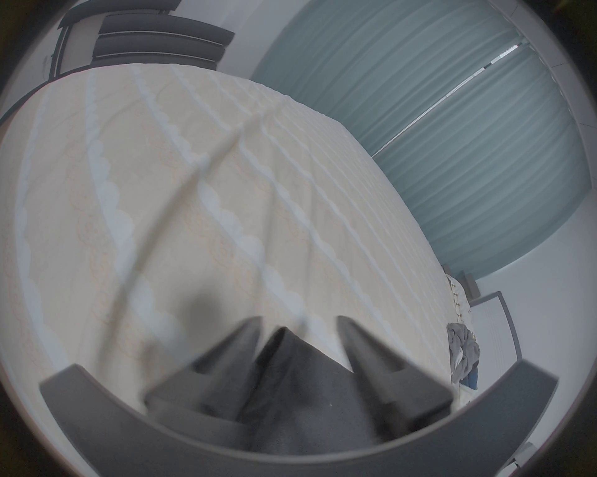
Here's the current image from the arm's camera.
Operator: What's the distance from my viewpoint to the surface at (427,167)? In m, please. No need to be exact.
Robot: 1.04 meters
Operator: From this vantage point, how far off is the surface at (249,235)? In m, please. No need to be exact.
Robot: 0.13 meters
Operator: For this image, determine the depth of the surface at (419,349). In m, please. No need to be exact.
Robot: 0.23 meters
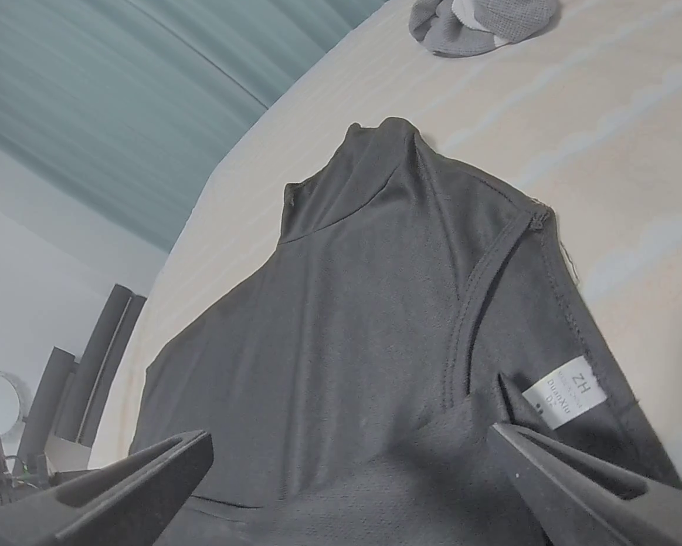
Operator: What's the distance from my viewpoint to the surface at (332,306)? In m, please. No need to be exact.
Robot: 0.22 meters
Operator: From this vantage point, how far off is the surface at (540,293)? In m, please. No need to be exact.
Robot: 0.12 meters
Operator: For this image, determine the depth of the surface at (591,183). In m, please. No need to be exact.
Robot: 0.13 meters
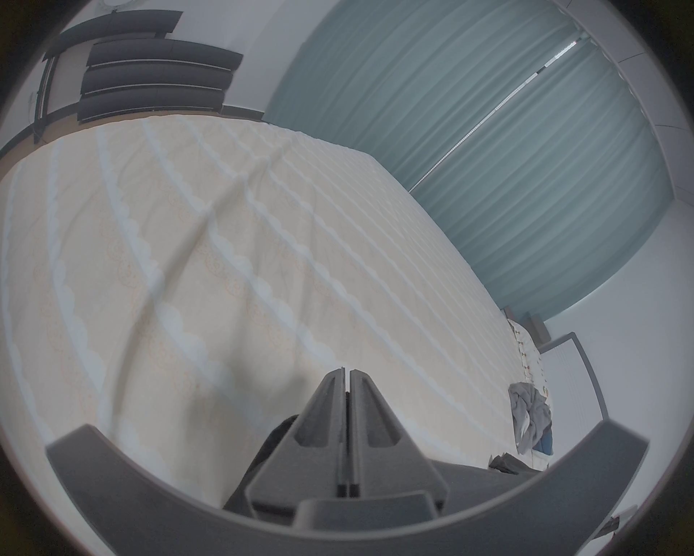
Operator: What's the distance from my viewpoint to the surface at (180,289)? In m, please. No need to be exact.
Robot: 0.12 meters
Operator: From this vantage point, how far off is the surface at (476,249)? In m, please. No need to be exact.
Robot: 1.26 meters
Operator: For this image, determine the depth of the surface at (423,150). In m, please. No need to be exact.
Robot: 1.12 meters
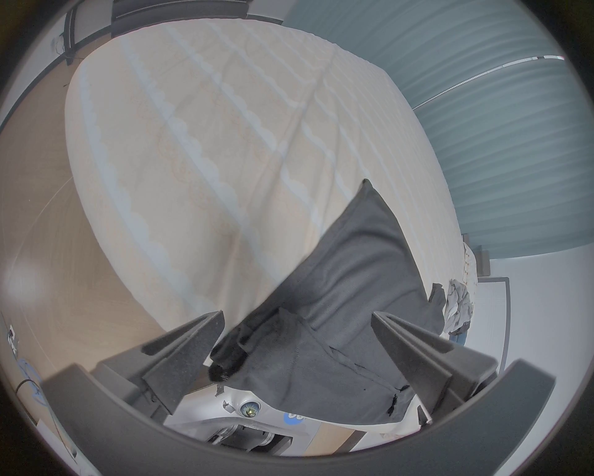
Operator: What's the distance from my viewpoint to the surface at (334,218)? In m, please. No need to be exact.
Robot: 0.20 meters
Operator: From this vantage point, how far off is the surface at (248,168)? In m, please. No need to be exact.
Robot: 0.15 meters
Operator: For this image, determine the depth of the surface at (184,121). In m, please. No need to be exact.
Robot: 0.12 meters
